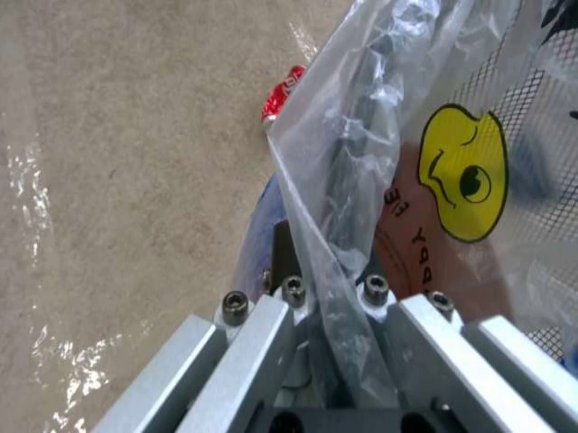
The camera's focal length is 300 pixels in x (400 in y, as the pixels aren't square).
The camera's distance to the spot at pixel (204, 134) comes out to 522 millimetres.
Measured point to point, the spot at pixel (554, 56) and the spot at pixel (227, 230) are 408 millimetres apart.
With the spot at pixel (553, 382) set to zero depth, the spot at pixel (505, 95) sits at 91 millimetres.
